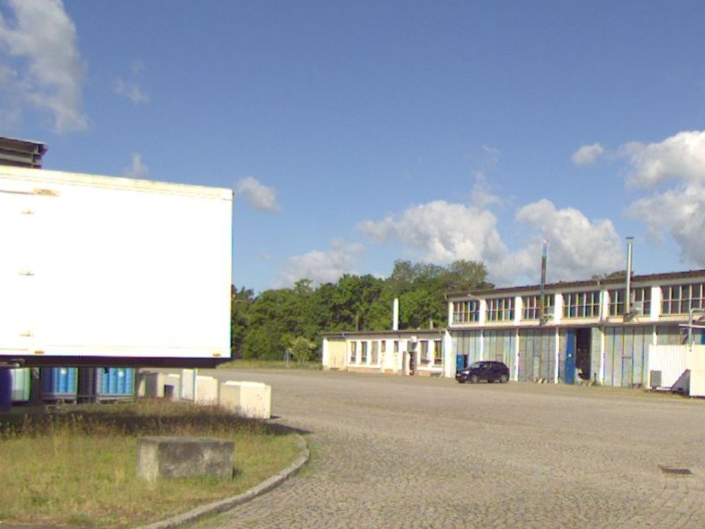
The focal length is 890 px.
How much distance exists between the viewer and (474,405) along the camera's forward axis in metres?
28.5

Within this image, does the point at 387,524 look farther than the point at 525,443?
No

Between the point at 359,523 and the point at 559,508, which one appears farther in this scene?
the point at 559,508

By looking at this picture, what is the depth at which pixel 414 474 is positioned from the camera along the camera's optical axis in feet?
37.8

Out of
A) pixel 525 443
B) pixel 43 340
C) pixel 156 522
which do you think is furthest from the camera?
pixel 525 443

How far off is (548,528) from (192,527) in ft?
10.8

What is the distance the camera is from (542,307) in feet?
221

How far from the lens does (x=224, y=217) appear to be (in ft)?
44.8

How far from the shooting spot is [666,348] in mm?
50286

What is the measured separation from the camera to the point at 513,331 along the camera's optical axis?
7098 cm

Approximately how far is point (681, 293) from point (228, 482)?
50.9 metres

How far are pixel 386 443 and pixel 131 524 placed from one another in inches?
323

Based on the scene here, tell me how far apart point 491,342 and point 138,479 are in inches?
2607

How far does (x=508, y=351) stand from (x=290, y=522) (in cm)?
6514

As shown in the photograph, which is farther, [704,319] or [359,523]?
[704,319]

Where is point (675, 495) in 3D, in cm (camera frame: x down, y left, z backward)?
(270, -397, -1037)

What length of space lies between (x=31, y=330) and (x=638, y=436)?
12.3 meters

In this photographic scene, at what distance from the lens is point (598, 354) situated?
203 feet

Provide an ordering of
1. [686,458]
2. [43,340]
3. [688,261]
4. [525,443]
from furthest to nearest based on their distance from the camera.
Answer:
[688,261], [525,443], [686,458], [43,340]

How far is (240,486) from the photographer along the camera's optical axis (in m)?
9.87

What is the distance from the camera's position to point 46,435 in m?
11.9

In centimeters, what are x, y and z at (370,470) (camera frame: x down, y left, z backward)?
(264, -24, -1164)

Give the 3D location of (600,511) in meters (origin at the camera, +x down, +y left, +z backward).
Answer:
(2.53, -2.66, -9.12)
